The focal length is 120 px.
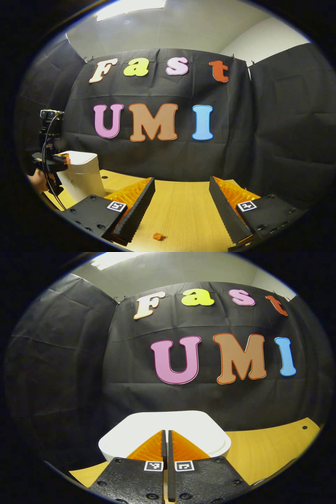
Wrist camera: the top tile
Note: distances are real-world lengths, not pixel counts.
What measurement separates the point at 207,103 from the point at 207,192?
739 mm

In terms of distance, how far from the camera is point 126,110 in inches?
35.09

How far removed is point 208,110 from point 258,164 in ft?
2.216

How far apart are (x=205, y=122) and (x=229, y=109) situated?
0.790 feet

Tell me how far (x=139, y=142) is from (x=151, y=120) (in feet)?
0.710

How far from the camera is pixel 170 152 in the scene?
0.843m

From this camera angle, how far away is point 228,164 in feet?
2.620

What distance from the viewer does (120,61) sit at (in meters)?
0.978

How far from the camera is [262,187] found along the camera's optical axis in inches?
21.99

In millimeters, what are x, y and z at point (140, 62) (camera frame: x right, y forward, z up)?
(-278, 958, 709)

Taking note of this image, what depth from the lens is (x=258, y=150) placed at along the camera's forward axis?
72.8cm

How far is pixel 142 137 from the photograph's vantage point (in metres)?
0.859

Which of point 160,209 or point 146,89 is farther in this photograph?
point 146,89

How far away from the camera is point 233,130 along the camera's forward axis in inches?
32.33

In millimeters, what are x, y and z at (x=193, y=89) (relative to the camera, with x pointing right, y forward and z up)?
(197, 861, 327)

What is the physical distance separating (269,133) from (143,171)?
3.511 ft

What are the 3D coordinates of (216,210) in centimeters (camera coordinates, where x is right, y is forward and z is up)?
(22.3, 37.2, -45.7)

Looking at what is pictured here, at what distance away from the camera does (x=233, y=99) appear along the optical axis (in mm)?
821

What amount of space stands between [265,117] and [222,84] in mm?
487

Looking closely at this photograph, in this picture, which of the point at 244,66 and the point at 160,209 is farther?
the point at 244,66

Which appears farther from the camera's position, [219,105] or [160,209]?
[219,105]
